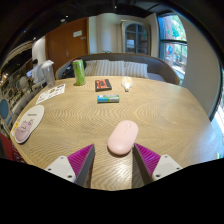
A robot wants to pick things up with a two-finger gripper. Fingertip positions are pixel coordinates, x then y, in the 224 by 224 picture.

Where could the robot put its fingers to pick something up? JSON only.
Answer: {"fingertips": [[109, 132], [138, 143]]}

